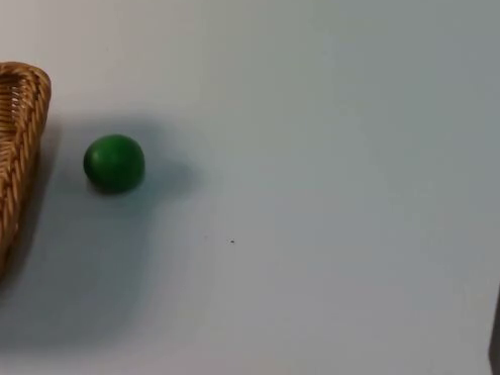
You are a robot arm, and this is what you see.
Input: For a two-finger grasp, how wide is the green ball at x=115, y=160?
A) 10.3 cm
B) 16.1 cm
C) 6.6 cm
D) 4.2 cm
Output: D
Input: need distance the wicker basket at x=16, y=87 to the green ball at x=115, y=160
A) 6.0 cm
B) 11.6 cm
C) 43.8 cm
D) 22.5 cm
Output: B
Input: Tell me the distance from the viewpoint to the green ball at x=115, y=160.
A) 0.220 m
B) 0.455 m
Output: B
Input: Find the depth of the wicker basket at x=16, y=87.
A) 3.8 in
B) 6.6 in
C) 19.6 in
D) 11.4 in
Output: C
